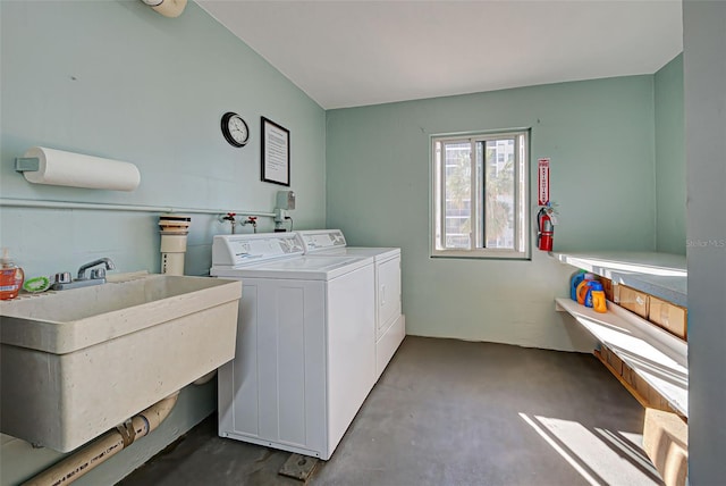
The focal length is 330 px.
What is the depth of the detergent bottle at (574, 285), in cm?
290.4
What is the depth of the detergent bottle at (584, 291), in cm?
276.6
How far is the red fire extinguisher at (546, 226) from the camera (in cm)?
291.6
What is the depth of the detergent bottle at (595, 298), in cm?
261.2
